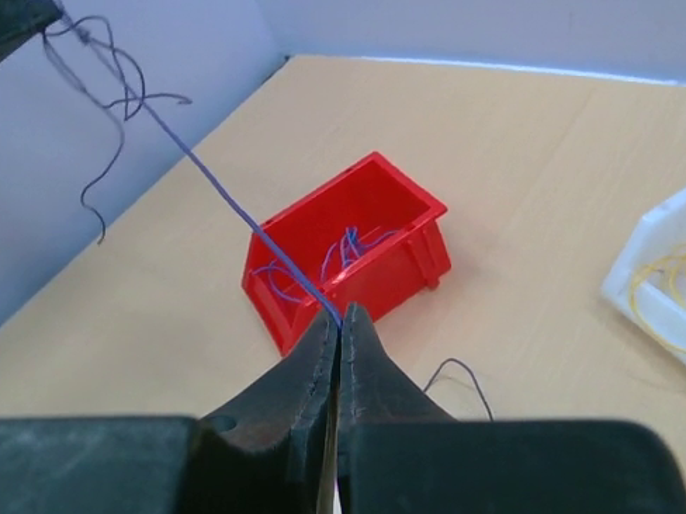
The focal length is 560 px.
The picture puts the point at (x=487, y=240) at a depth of 50.7 centimetres.
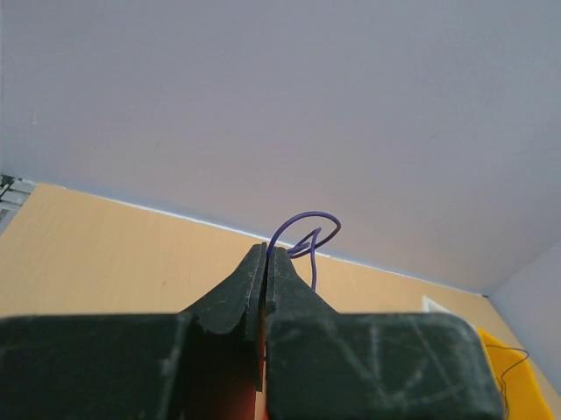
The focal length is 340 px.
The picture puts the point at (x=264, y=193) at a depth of 64.5 centimetres.
